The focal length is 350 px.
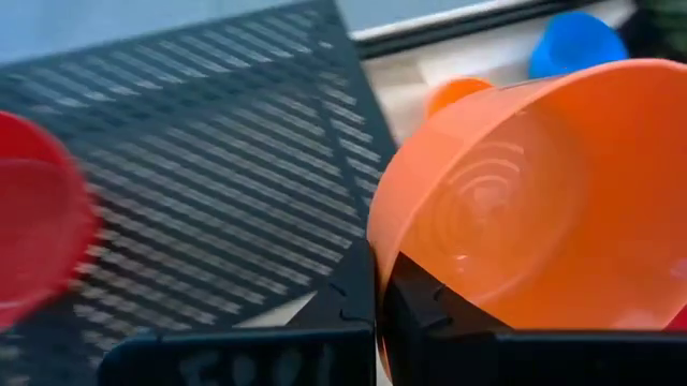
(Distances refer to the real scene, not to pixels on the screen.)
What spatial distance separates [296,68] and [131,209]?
15.4 centimetres

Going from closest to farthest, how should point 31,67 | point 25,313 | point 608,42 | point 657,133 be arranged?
point 657,133, point 25,313, point 31,67, point 608,42

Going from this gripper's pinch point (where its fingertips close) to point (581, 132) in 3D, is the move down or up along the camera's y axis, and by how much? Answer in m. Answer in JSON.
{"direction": "up", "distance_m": 0.043}

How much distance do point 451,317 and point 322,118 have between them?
0.22 metres

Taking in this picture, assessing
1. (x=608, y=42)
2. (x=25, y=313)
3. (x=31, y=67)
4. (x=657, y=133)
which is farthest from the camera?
(x=608, y=42)

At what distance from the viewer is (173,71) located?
24.8 cm

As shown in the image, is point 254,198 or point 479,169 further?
point 254,198

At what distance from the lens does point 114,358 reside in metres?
0.04

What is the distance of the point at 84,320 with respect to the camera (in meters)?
0.21

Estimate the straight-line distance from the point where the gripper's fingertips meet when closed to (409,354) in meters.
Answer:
0.04

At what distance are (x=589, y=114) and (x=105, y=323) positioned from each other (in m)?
0.27

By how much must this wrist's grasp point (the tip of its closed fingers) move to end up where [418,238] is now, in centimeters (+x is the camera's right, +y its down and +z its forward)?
(1.7, -0.3, 2.4)

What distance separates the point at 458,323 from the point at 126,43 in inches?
11.26

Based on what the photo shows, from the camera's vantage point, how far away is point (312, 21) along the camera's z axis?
10.84 inches

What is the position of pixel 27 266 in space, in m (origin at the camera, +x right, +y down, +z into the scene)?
(-0.191, 0.042, 0.206)

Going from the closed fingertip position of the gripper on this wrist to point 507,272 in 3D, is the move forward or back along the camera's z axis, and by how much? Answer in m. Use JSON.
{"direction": "forward", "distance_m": 0.040}

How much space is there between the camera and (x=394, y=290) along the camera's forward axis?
0.255 feet

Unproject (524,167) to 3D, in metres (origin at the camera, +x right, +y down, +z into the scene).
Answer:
(0.070, -0.011, 0.135)

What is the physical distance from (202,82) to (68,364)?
19.7cm

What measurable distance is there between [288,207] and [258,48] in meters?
0.12

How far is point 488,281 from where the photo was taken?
149 mm

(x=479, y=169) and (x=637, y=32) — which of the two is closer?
(x=479, y=169)

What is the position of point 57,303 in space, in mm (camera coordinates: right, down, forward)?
(-174, 65, 207)

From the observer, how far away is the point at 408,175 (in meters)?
0.10

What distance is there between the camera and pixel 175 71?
248 mm

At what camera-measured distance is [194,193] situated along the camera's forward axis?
0.769 ft

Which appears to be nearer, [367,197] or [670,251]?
[670,251]
